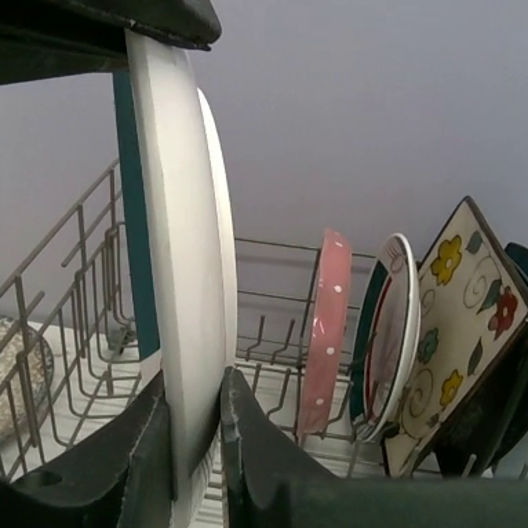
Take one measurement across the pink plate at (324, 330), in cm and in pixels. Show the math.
Real span ≈ 17.6 cm
Opposite edges: (313, 433), (339, 232)
Apparent span = √((339 − 313)² + (433 − 232)²) = 203 px
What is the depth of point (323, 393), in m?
0.432
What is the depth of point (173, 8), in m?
0.109
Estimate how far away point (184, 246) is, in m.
0.119
